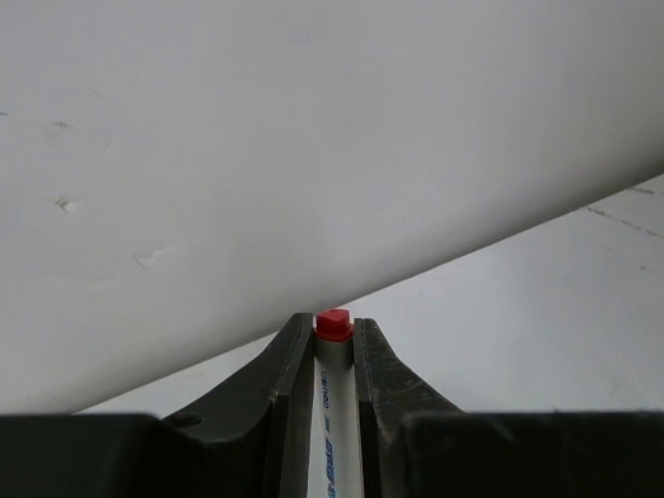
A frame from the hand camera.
The depth at pixel (x=204, y=99) is 243 mm.
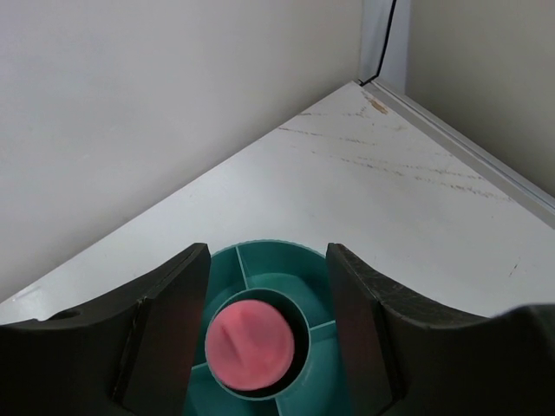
The depth at pixel (x=512, y=203) is 357 mm.
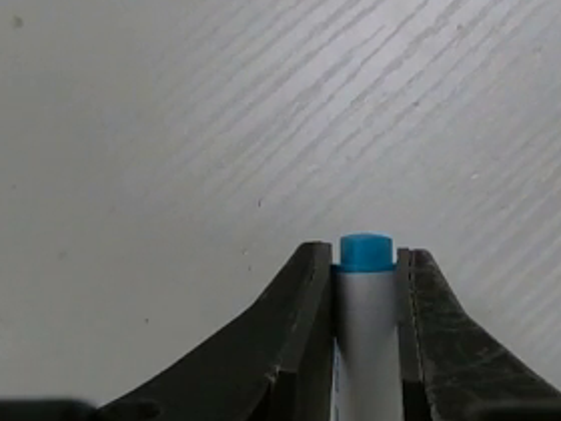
The depth at pixel (x=131, y=83) is 210 mm.
